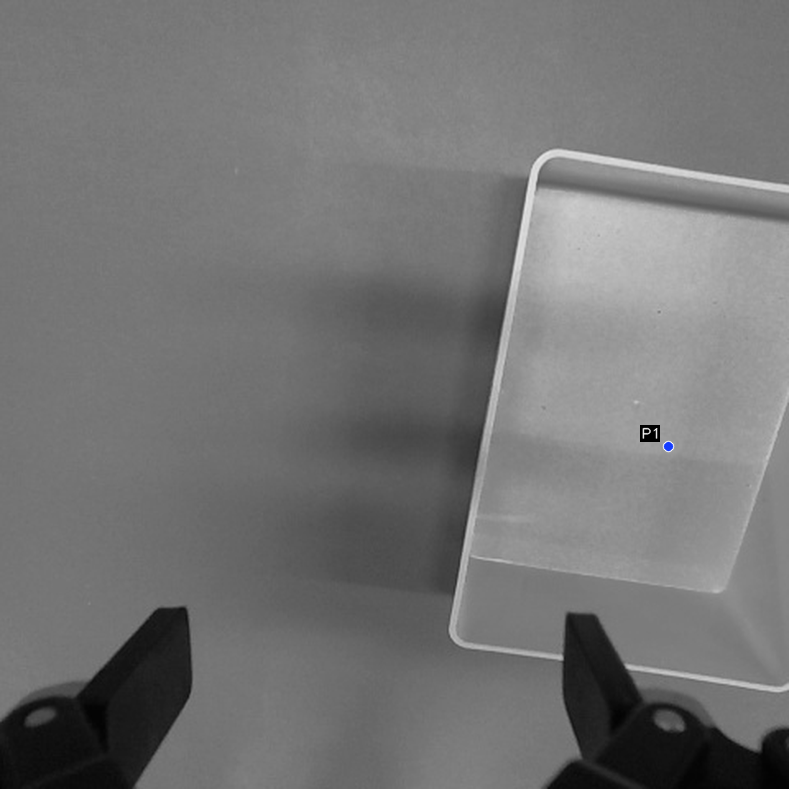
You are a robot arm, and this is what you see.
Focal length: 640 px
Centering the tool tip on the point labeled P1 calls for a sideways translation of 198 millimeters right.
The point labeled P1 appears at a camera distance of 482 millimeters.
